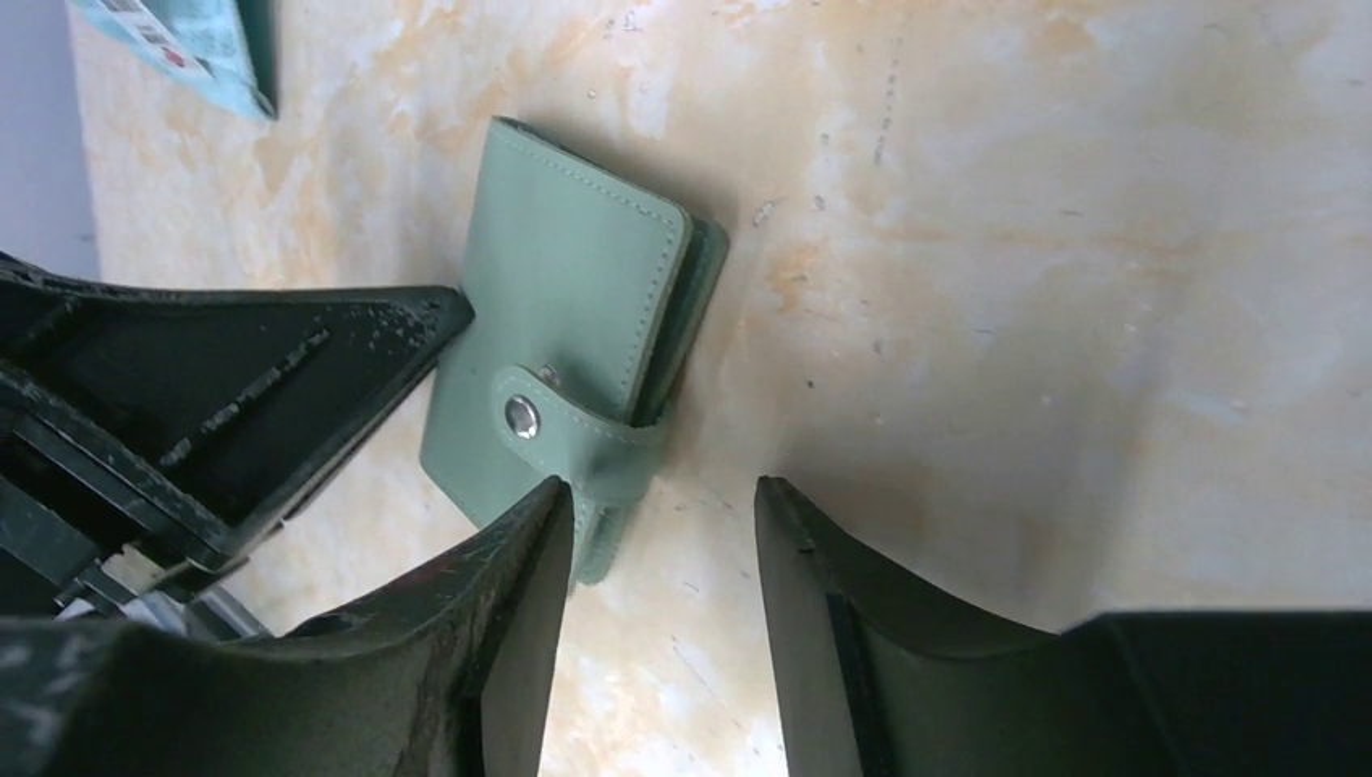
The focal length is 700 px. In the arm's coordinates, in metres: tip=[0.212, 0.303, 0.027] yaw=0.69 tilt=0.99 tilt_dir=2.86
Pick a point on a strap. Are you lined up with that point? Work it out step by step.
Strap: at (602, 454)
Where the gripper would land if lowered straight down: (718, 475)
Gap right in the picture ≈ -0.013 m
Gap up in the picture ≈ 0.007 m
Picture right, in the arm's axes = (cos(yaw), sin(yaw)) = (cos(0.69), sin(0.69)) = (0.771, 0.637)
Picture up, in the arm's axes = (-sin(yaw), cos(yaw)) = (-0.637, 0.771)
Move = gap right × picture right + gap up × picture up = -0.013 × (0.771, 0.637) + 0.007 × (-0.637, 0.771) = (-0.014, -0.003) m
Target = tip + move = (0.212, 0.303) + (-0.014, -0.003) = (0.198, 0.300) m
Distance to move = √((-0.014)² + (-0.003)²) = 0.014 m
Lined up (within 0.02 m)? 0.014 < 0.02, so yes
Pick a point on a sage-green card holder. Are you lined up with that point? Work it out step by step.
Sage-green card holder: at (592, 263)
Where the gripper would land if lowered straight down: (718, 475)
Gap right in the picture ≈ -0.020 m
Gap up in the picture ≈ 0.049 m
Picture right, in the arm's axes = (cos(yaw), sin(yaw)) = (cos(0.69), sin(0.69)) = (0.771, 0.637)
Picture up, in the arm's axes = (-sin(yaw), cos(yaw)) = (-0.637, 0.771)
Move = gap right × picture right + gap up × picture up = -0.020 × (0.771, 0.637) + 0.049 × (-0.637, 0.771) = (-0.047, 0.025) m
Target = tip + move = (0.212, 0.303) + (-0.047, 0.025) = (0.165, 0.328) m
Distance to move = √((-0.047)² + 0.025²) = 0.053 m
Lined up (within 0.02 m)? 0.053 ≥ 0.02, so no
